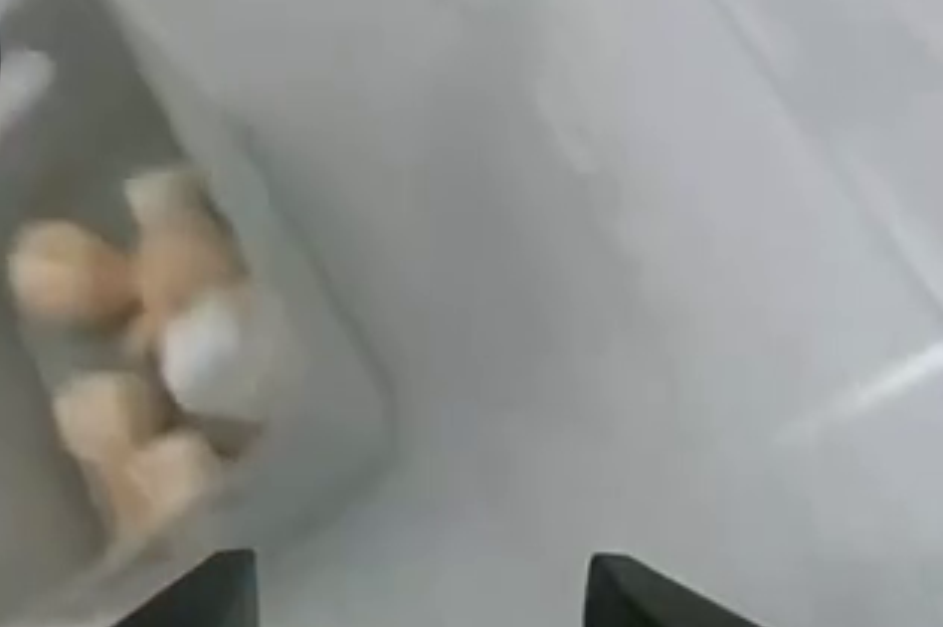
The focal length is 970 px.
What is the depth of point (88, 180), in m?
0.405
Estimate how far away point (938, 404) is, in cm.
25.6
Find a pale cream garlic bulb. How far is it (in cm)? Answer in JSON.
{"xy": [73, 276], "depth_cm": 36.2}
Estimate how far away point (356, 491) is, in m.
0.334
